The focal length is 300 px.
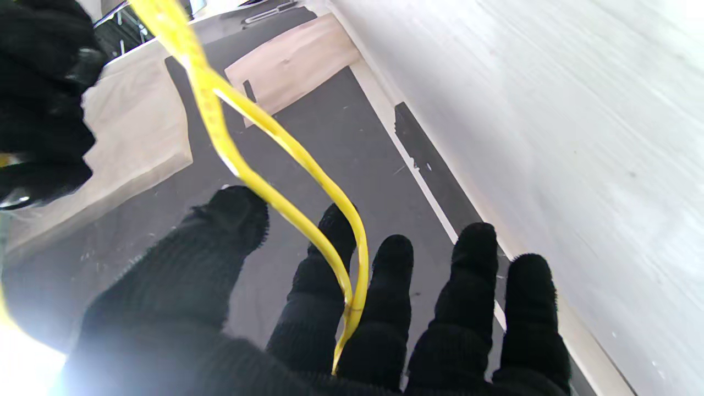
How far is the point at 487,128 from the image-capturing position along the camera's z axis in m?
0.31

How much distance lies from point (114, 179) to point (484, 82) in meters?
0.79

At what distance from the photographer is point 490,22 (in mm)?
217

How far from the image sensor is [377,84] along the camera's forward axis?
0.65 m

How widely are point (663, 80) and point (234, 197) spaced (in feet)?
0.61

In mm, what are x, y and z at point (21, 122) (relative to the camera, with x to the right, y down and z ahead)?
(-134, -32, 120)

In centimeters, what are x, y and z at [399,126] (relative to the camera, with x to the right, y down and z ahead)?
(9.7, -14.6, 59.4)

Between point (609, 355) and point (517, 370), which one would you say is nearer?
point (517, 370)

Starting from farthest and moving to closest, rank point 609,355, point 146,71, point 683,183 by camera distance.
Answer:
point 146,71, point 609,355, point 683,183

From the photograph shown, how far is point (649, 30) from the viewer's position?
126 mm

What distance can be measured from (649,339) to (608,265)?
7.3cm

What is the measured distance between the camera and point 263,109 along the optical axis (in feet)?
2.31

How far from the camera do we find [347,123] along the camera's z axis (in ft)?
2.08

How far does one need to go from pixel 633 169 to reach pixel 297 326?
20.5 cm

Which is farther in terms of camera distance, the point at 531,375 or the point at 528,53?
the point at 528,53

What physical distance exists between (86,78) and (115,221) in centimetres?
69.5

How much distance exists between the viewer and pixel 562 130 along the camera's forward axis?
0.21m

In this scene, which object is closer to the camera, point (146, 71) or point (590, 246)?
point (590, 246)

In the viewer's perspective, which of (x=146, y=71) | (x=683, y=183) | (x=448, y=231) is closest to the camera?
(x=683, y=183)

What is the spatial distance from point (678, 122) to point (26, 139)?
28.7 centimetres

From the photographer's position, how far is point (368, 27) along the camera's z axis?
0.50 meters

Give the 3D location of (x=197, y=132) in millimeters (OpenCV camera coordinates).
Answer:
(-353, -156, 692)

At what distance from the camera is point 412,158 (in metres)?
0.56
